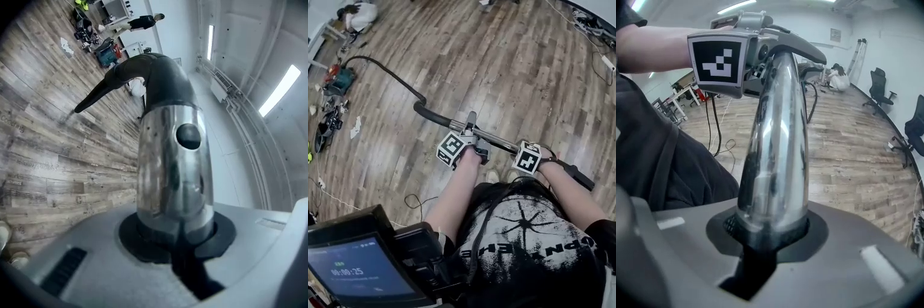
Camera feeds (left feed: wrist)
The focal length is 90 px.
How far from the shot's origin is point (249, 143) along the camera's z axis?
148.5cm

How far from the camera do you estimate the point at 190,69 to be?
323.9 centimetres

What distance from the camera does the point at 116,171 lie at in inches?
48.20

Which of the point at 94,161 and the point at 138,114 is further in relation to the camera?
the point at 138,114

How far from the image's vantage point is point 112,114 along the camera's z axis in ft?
4.761

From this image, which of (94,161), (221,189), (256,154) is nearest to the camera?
(94,161)

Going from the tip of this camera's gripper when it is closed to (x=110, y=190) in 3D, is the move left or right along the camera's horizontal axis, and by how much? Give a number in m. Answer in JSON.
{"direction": "left", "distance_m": 0.553}

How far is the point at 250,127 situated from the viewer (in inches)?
67.58

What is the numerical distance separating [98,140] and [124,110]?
1.165m

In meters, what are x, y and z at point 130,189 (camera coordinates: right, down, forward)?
(-0.375, 0.559, 1.401)

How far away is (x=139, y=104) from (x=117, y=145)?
2365 millimetres

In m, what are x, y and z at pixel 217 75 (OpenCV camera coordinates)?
(1.960, -2.646, 1.954)

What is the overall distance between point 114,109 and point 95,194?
1414mm

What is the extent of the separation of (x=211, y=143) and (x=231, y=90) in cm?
184.9

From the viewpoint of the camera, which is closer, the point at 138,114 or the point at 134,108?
the point at 134,108

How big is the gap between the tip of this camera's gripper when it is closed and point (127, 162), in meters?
1.527

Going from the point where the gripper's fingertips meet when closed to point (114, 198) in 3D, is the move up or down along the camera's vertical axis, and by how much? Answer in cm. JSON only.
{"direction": "down", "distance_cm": 48.5}

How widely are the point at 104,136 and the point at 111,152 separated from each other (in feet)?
0.753

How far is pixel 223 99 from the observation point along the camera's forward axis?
2108mm

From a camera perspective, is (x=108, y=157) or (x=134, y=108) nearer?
(x=108, y=157)

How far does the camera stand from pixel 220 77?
188.2 centimetres

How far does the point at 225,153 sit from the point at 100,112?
9.971ft

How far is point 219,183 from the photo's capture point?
6.535 feet

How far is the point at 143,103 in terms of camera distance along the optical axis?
11.903 ft

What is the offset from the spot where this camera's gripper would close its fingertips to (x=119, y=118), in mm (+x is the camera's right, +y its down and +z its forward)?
(-694, -715, 1573)

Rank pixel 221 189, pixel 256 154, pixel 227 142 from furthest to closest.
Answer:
pixel 227 142, pixel 221 189, pixel 256 154

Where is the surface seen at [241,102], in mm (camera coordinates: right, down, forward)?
(2570, -1621, 1736)
